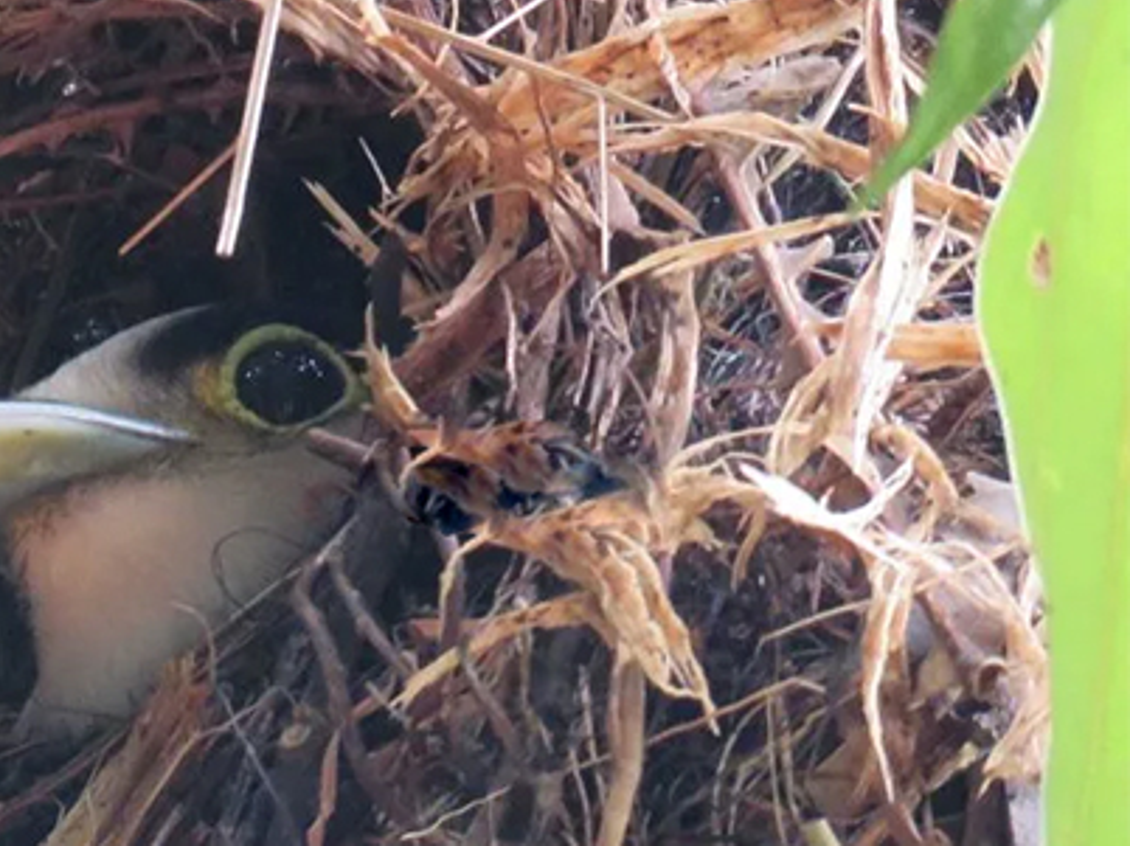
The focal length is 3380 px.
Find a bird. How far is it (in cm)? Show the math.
Location: (139, 496)
Endpoints: (4, 569), (347, 366)
Size in the image = sqrt((347 - 4)^2 + (569 - 366)^2) = 399 px
True size ≈ 3.2 cm
Distance = focal length * true size / size in the image = 3380 * 3.2 / 399 = 27.1 cm
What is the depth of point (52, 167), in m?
0.277
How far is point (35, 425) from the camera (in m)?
0.261
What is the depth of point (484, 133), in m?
0.223
